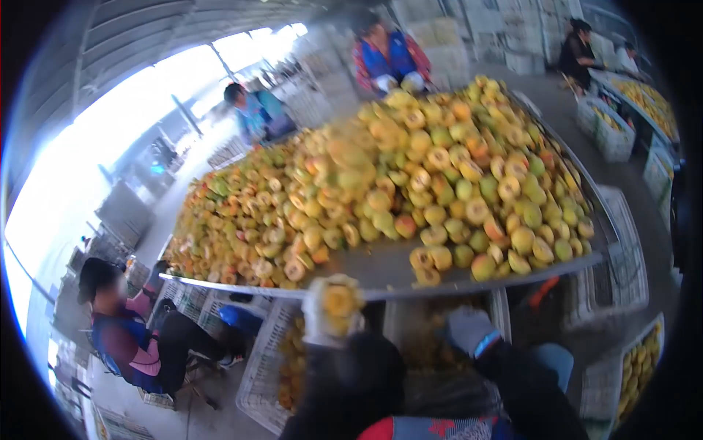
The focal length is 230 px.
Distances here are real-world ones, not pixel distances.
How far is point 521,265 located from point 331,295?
0.398 meters

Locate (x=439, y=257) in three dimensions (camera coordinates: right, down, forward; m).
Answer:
(0.220, 0.093, 0.490)

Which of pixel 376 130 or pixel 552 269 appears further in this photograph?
pixel 376 130

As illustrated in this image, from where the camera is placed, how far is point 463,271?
46.4 cm

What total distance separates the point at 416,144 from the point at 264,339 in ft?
2.792

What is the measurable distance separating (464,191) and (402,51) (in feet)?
3.556

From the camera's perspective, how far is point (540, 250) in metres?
0.344

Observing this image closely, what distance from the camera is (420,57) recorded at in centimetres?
104.9

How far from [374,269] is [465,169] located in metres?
0.370

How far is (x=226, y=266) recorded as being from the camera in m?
0.773

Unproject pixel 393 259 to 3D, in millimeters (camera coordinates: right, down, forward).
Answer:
(134, 116, 622)

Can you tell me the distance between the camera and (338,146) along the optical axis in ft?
2.096

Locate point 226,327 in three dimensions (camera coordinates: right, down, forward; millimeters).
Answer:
(-645, 585, 975)

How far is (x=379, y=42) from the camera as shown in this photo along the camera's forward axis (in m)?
1.013

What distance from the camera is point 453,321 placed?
34.9 centimetres

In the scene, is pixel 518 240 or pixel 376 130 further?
pixel 376 130

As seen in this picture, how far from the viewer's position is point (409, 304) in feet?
2.587

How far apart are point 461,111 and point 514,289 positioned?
0.615 m

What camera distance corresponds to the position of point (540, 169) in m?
0.433

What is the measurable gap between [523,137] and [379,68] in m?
0.957
